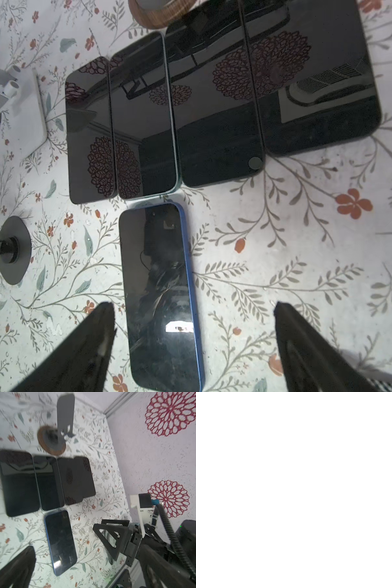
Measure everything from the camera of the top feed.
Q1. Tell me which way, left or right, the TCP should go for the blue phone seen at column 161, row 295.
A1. Left

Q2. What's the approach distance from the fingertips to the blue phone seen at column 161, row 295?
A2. Approximately 69 mm

